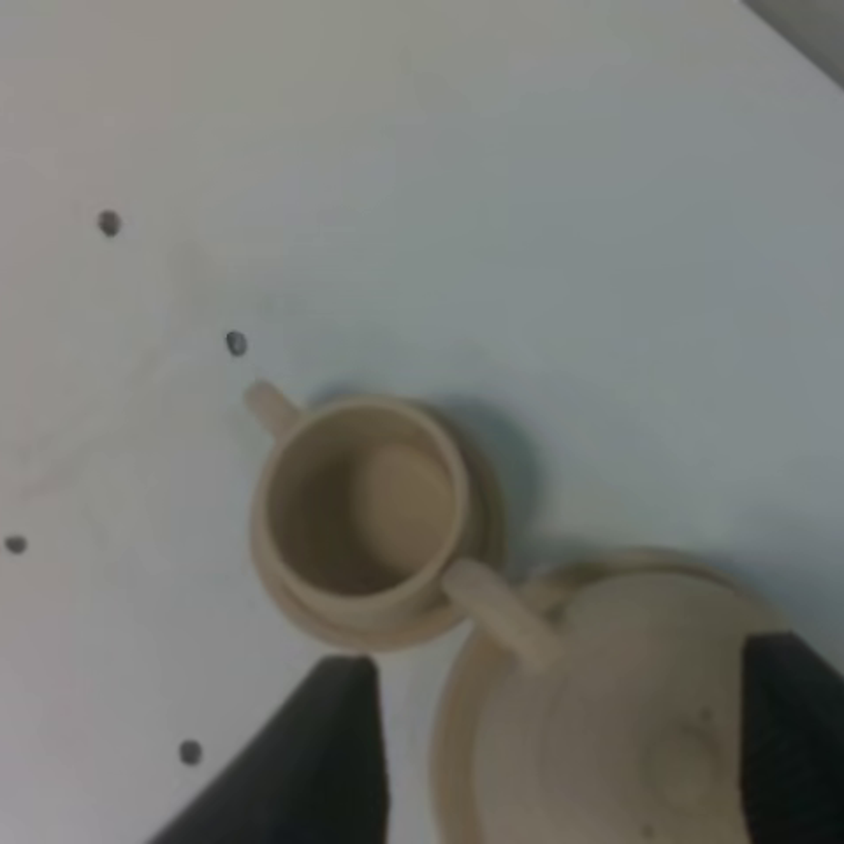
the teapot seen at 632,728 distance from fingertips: 11.3 cm.
